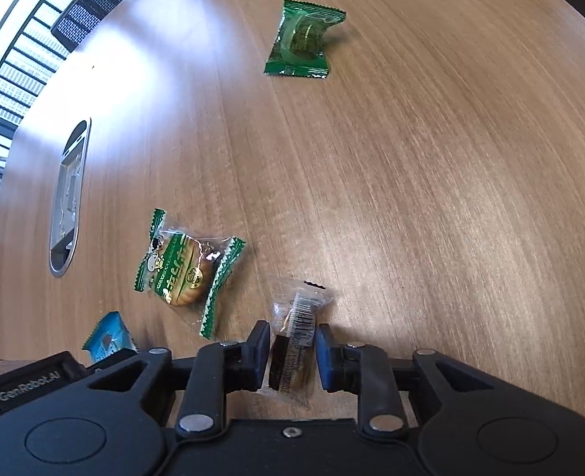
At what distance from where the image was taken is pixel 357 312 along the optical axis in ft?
0.53

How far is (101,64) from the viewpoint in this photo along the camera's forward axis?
0.45 meters

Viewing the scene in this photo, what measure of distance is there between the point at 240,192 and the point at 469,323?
6.31 inches

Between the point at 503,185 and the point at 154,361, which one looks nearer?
the point at 154,361

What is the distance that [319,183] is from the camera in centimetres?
19.0

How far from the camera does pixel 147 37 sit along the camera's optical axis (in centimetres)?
38.0

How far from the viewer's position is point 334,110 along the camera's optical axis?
0.653 ft

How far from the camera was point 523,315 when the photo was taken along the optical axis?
0.12 meters

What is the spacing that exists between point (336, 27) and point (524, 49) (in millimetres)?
146

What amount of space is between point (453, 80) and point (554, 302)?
14.1 cm

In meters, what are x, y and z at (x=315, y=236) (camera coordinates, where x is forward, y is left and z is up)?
(0.182, -0.013, 0.001)

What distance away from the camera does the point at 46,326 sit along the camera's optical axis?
0.31 meters

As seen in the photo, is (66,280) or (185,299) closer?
(185,299)

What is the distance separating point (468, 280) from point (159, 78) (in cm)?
35.8

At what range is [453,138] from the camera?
0.526 ft

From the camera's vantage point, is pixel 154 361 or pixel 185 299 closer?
pixel 154 361

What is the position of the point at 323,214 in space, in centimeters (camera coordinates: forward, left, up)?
(18.4, -1.8, 1.4)
